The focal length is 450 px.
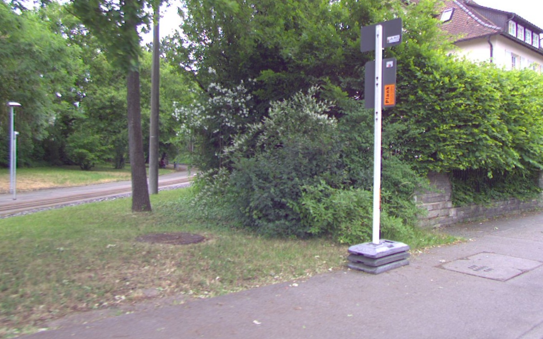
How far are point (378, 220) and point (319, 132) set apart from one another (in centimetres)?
178

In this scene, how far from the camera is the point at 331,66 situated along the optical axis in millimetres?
10628

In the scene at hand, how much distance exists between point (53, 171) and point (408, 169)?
26.2 m

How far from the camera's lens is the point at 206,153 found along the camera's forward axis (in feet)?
40.2

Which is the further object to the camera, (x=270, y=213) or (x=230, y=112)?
(x=230, y=112)

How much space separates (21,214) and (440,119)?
28.6ft

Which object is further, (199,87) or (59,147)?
(59,147)

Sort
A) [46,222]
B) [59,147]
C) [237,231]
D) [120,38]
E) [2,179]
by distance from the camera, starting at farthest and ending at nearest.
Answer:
[59,147] → [2,179] → [46,222] → [237,231] → [120,38]

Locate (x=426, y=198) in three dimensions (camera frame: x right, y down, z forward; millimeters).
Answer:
(3041, 537, 8995)

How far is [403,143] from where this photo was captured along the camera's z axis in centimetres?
849

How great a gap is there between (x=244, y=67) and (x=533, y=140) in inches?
277

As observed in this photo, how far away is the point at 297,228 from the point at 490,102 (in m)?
4.68

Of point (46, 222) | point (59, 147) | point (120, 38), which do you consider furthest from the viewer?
point (59, 147)

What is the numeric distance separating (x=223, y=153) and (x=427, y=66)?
15.7 ft

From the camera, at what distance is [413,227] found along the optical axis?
7138 mm

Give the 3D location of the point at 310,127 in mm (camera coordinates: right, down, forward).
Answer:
(792, -841, 9305)

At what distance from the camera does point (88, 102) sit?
32.3 m

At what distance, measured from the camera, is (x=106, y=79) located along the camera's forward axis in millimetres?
34119

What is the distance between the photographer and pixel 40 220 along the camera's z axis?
8761 mm

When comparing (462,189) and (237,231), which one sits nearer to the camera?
(237,231)

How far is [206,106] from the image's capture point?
39.1 feet

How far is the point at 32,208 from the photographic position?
1160 cm

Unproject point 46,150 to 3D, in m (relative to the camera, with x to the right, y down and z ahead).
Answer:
(-18.06, -1.48, 35.52)
